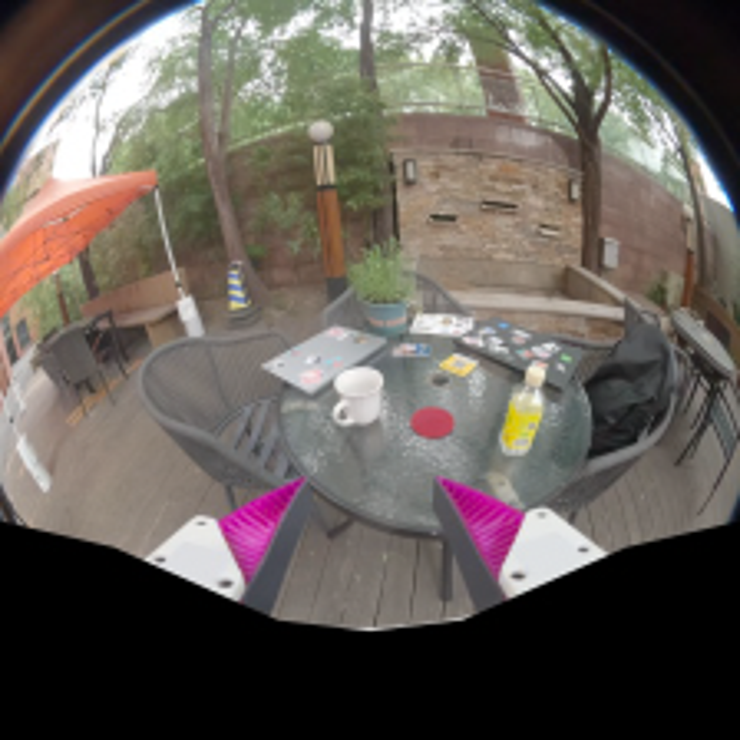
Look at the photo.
Question: Where would the yellow bottle at (x=526, y=401) land, top or bottom, once the image is given a quarter-turn clockwise?
Answer: bottom

Question: Which side of the photo is the yellow bottle at (x=526, y=401) not on, right or left?
Answer: left

Question: Moving straight from the camera at a steady speed, which of the yellow bottle at (x=526, y=401) or the potted plant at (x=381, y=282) would be reached sooner?
Answer: the yellow bottle

Question: If the two were slid sideways, each keeping its distance from the camera, until they overlapped in the picture, which of the yellow bottle at (x=526, y=401) or the potted plant would be partly hidden?
Answer: the potted plant

